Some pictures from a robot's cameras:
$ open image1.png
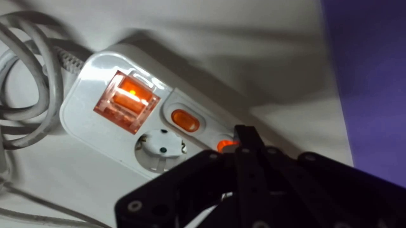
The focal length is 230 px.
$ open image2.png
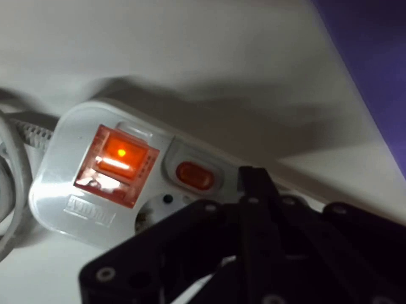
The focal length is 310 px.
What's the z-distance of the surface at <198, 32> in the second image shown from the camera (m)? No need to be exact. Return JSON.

{"estimate_m": 0.19}

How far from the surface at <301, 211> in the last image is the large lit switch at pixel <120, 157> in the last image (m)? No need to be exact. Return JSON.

{"estimate_m": 0.09}

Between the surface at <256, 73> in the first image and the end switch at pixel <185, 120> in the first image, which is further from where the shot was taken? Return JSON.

{"estimate": "surface at <256, 73> in the first image"}

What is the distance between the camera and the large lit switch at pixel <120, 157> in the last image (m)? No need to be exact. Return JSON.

{"estimate_m": 0.16}

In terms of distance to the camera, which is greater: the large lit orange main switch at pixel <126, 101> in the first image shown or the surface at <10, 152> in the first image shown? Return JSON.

{"estimate": "surface at <10, 152> in the first image shown"}

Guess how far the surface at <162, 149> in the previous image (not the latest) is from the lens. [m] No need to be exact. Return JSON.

{"estimate_m": 0.19}

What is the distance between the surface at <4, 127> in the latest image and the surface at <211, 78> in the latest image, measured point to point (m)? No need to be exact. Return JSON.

{"estimate_m": 0.12}

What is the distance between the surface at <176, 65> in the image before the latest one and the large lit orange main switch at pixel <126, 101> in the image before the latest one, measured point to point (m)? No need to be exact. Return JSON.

{"estimate_m": 0.05}

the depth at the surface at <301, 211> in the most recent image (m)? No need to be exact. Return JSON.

{"estimate_m": 0.12}

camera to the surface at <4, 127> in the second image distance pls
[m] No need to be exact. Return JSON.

{"estimate_m": 0.16}

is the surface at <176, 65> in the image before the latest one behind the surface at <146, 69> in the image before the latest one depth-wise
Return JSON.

{"estimate": true}

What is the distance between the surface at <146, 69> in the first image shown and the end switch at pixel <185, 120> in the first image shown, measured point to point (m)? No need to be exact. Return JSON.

{"estimate_m": 0.04}

